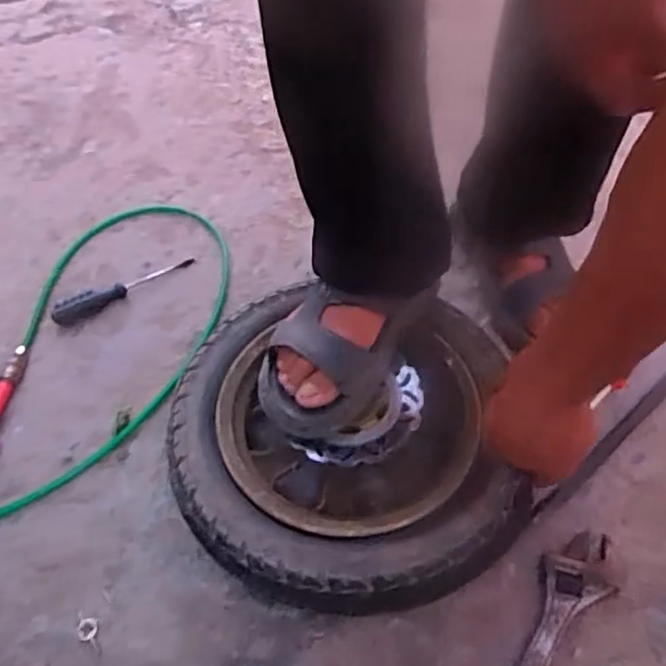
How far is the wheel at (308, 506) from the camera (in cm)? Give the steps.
Edges: (171, 486), (531, 486)
Physical size ≈ 38.3 cm
Size in pixels = 531 - 171 = 360 px
Focal length ≈ 640 px
Depth = focal length × physical size / size in pixels = 640 × 38.3 / 360 = 68.1 cm
